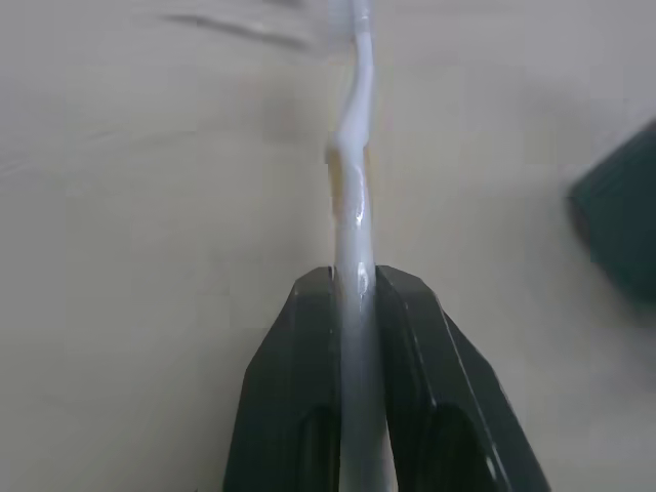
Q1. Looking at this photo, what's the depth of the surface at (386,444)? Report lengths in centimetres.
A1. around 7.2 cm

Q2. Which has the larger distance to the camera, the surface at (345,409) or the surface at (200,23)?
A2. the surface at (200,23)

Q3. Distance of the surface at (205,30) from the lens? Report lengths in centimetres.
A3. around 16.5 cm

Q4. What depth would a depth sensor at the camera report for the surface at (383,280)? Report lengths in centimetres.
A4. around 8.2 cm

